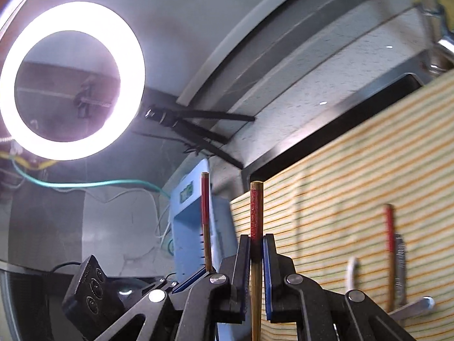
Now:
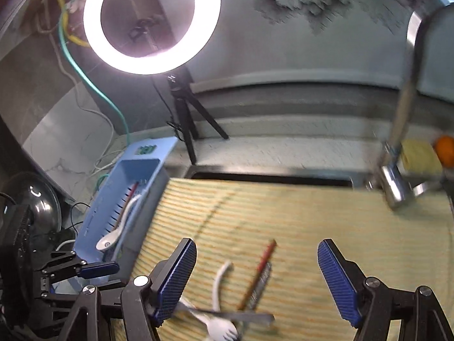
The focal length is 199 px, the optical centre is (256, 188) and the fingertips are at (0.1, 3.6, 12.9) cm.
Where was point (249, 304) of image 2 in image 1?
[397, 295]
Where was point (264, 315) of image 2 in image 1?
[422, 299]
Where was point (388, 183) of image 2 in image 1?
out of view
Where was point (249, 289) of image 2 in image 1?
[390, 278]
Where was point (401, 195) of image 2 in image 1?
out of view
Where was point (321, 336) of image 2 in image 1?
out of view
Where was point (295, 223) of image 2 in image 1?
[398, 168]
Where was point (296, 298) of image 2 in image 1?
[446, 260]
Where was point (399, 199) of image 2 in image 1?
out of view
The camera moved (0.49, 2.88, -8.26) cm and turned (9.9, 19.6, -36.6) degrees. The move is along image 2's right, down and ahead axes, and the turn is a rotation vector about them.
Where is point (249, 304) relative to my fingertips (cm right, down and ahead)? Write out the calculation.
Match in image 1: (397, 295)
Lens distortion: too large to triangulate
Estimated depth ≈ 22.0 cm
Right of the camera ≈ -1.0 cm
Down from the camera ≈ 14.7 cm
From the fingertips = (right, down, depth) - fingertips = (-1.0, 14.7, 22.0) - (0.1, 3.6, 12.9) = (-1.1, 11.1, 9.1) cm
If I closed now, would that point be between the fingertips? no
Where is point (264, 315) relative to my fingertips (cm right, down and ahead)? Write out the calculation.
Match in image 1: (422, 299)
Lens distortion: too large to triangulate
Estimated depth ≈ 19.7 cm
Right of the camera ≈ 0.9 cm
Down from the camera ≈ 14.7 cm
From the fingertips = (right, down, depth) - fingertips = (0.9, 14.7, 19.7) - (0.1, 3.6, 12.9) = (0.8, 11.1, 6.8) cm
If I closed now, would that point be between the fingertips? no
